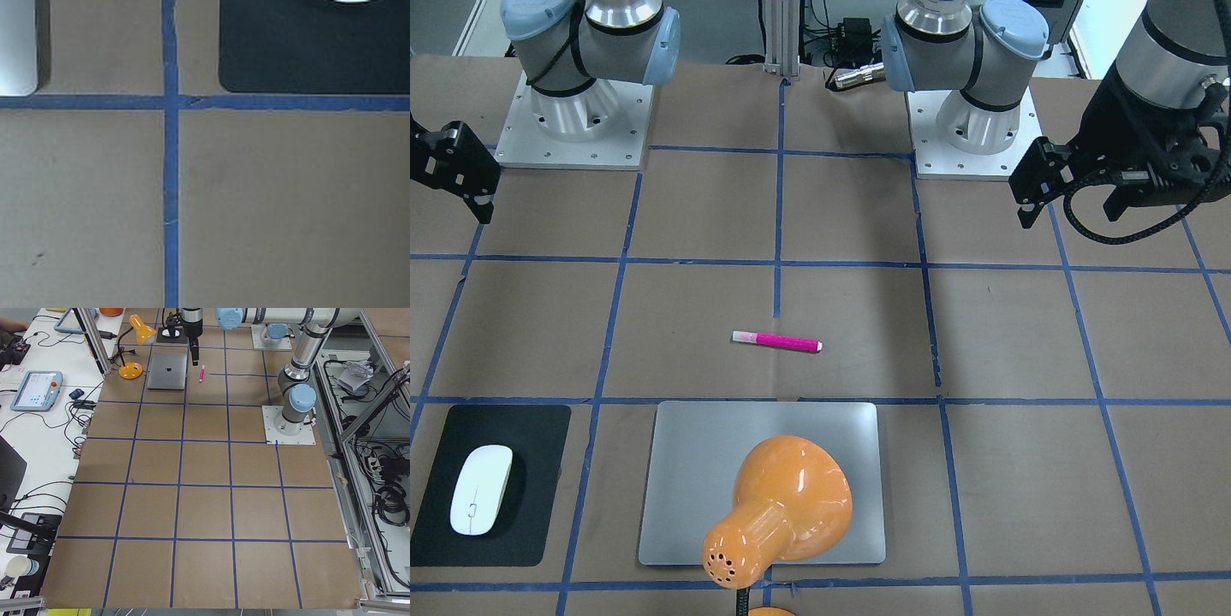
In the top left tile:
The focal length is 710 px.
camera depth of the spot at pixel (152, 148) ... 49 cm
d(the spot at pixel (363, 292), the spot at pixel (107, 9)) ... 27 cm
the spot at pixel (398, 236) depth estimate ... 50 cm
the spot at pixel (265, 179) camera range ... 49 cm
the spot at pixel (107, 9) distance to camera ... 48 cm
